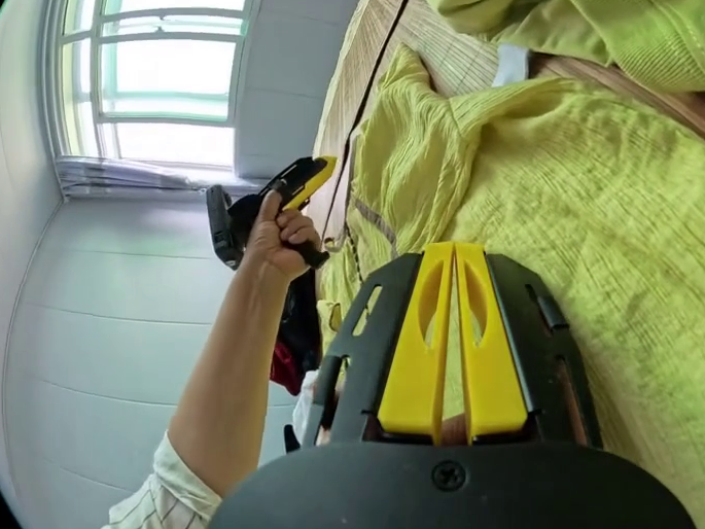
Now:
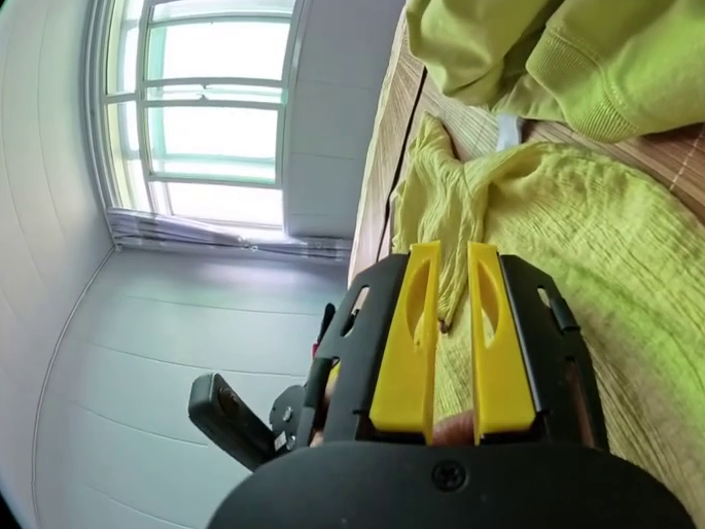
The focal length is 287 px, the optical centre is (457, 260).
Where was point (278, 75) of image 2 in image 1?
[240, 5]
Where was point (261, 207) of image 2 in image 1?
[212, 146]
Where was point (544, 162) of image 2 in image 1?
[568, 101]
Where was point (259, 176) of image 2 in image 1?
[212, 113]
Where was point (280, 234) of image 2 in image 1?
[229, 175]
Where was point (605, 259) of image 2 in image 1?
[648, 229]
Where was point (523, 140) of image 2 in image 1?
[531, 76]
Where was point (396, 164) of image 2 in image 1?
[360, 100]
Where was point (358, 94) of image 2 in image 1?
[324, 28]
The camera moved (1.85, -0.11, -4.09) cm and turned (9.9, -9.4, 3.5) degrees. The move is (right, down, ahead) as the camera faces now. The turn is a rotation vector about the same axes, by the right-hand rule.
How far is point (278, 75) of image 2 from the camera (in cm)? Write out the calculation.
Match in image 1: (240, 5)
Lens distortion: too large to triangulate
Depth: about 188.5 cm
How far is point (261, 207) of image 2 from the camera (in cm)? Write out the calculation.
Match in image 1: (212, 146)
Lens distortion: too large to triangulate
Depth: about 269.7 cm
